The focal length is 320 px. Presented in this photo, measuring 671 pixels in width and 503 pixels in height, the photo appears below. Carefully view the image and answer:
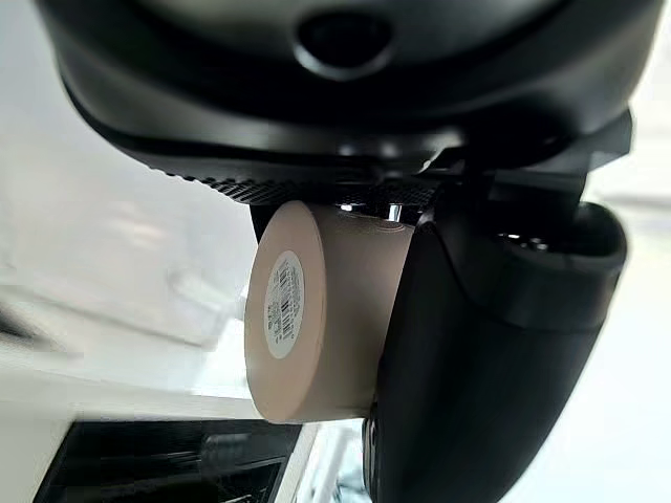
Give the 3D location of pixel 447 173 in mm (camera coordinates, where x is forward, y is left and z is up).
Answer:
(64, -20, 18)

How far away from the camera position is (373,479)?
79 mm

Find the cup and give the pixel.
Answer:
[315,314]

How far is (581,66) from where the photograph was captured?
4.6cm

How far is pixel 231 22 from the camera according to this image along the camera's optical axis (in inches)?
1.63

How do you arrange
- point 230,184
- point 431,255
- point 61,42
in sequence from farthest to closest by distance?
point 230,184, point 431,255, point 61,42

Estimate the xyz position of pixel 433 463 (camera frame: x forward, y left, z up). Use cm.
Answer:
(6.6, -1.7, -4.2)

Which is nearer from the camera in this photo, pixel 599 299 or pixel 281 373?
pixel 599 299

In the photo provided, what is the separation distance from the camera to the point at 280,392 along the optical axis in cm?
8.7

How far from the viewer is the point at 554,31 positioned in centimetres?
4.2

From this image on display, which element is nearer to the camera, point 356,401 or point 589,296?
point 589,296

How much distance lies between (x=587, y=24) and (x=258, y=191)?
0.245 feet

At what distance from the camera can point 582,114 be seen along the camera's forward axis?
2.01 inches

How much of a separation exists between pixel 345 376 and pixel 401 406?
0.053 ft

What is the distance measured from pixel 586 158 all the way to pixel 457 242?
0.026 metres

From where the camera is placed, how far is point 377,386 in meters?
0.078

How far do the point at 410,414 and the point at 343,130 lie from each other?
5.8 cm

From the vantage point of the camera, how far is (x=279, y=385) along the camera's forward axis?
0.088m
